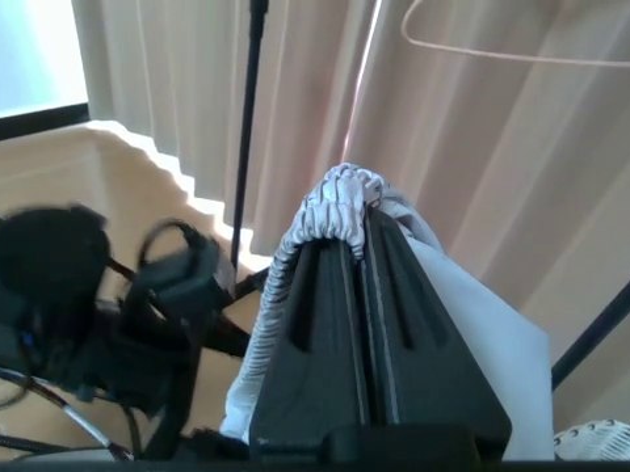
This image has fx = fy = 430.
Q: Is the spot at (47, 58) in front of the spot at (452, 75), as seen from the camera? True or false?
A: False
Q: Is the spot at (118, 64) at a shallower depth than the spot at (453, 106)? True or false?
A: False
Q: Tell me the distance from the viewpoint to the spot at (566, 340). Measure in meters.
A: 0.843 m
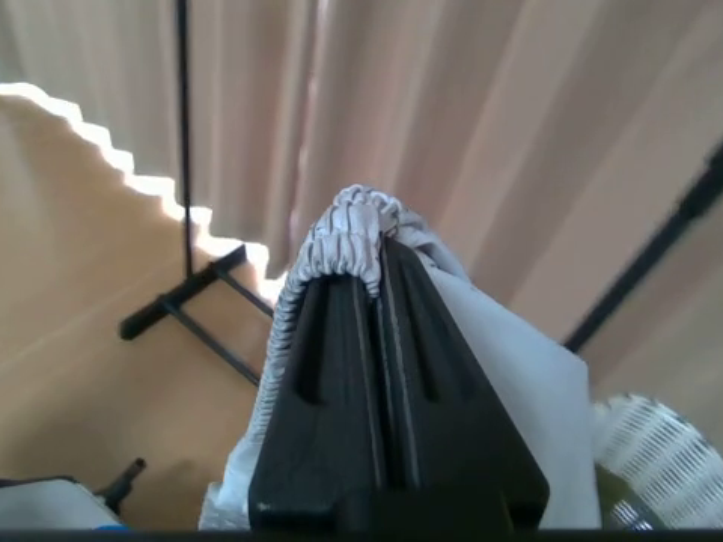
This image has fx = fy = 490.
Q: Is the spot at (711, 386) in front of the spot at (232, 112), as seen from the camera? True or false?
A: True
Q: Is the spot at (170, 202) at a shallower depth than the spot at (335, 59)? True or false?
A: False
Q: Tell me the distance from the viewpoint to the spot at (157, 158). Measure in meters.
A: 1.235 m
